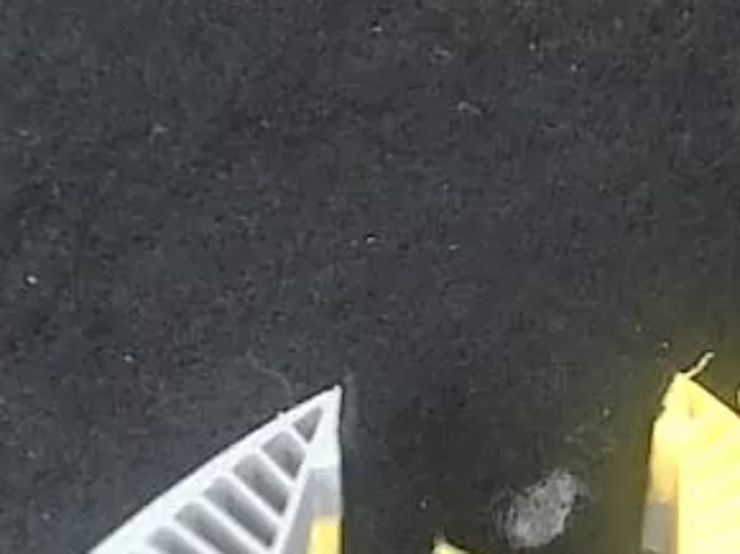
- ok so point <526, 391> and point <256, 450>, which one is further away from the camera in this shot
Tell me briefly.
- Point <526, 391> is the more distant one.
- Point <256, 450> to point <526, 391>, how far in m? Tell me briefly.
- Roughly 0.054 m in a straight line.
- does point <713, 205> sit closer to the lens than point <333, 437> does
- no
- In this picture, how far from the camera is point <557, 412> in m? Tell me briefly.
- I'd estimate 0.161 m.
- I'd like the distance from the camera to point <3, 154>. [m] Tell me briefly.
- Close to 0.149 m.
